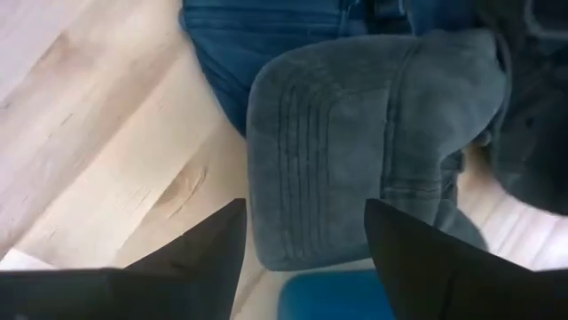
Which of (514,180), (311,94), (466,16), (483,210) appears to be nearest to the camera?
(311,94)

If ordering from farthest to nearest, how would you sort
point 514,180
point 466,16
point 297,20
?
1. point 514,180
2. point 466,16
3. point 297,20

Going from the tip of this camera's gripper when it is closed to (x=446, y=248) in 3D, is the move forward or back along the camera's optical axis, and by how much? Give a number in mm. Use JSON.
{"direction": "back", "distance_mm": 42}

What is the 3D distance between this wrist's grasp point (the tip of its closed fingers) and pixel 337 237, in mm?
50

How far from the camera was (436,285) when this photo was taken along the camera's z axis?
0.066m

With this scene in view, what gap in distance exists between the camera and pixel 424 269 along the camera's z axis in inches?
2.79

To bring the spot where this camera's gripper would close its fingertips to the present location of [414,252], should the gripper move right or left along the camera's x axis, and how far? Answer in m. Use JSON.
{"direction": "right", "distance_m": 0.024}

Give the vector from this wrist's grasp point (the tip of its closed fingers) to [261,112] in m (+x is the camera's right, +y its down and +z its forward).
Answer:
(-0.020, -0.042, 0.026)

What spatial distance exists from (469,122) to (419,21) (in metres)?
0.087

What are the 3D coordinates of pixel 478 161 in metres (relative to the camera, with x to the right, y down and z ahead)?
(0.182, -0.001, 0.263)

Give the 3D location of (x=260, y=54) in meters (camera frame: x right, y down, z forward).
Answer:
(-0.012, -0.063, 0.167)

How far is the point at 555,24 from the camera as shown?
0.204 metres

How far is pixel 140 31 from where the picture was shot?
164mm

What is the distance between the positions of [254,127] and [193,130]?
0.204ft

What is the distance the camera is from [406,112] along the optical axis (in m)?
0.141

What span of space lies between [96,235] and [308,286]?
0.151 meters

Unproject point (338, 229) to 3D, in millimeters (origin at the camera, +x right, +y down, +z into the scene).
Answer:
(30, 35, 150)

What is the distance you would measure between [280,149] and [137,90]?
9.6 centimetres

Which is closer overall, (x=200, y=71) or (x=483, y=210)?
(x=200, y=71)

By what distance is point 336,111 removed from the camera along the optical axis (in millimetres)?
136

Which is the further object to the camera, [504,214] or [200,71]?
[504,214]

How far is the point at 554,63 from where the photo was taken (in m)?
0.225

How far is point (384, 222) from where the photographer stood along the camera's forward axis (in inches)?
3.55

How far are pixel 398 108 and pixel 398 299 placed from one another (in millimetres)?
91

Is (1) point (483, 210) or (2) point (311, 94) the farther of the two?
(1) point (483, 210)

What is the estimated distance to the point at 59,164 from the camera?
0.531 feet

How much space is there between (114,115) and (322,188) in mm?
127
